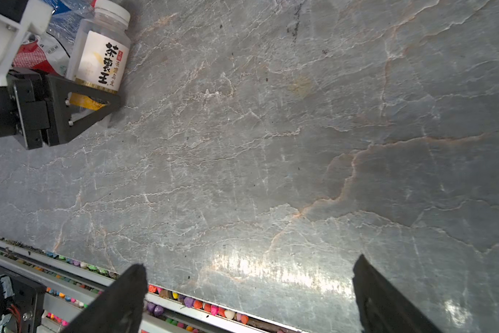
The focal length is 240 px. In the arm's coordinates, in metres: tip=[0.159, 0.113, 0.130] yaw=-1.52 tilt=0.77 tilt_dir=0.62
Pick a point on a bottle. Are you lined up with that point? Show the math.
Bottle: at (101, 46)
Spot straight below the gripper: (315, 225)
Offset right in the image ≈ -0.233 m
Offset up in the image ≈ 0.181 m
Image right, in the arm's axes = (cos(yaw), sin(yaw)) = (cos(-1.52), sin(-1.52)) = (0.051, -0.999)
Image up, in the arm's axes = (-sin(yaw), cos(yaw)) = (0.999, 0.051)
Move = offset right × image right + offset up × image up = -0.233 × (0.051, -0.999) + 0.181 × (0.999, 0.051) = (0.169, 0.242) m
Goal = tip + move = (0.159, 0.113) + (0.169, 0.242) = (0.328, 0.355) m
Length of the move = √(0.169² + 0.242²) = 0.295 m
Lined up (within 0.02 m)? 0.295 ≥ 0.02, so no
